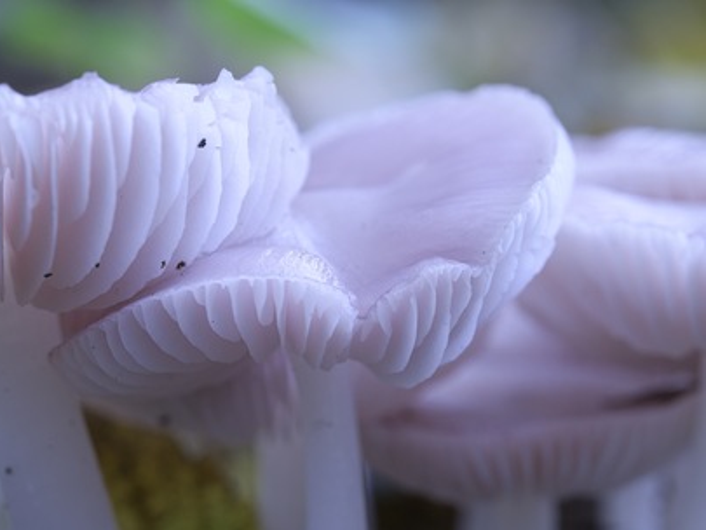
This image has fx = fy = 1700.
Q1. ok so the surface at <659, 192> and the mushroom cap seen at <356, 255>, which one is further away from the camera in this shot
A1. surface at <659, 192>

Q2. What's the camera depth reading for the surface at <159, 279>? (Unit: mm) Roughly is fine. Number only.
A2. 118

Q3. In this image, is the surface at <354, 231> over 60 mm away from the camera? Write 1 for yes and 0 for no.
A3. 1

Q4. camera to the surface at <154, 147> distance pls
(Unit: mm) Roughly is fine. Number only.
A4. 111

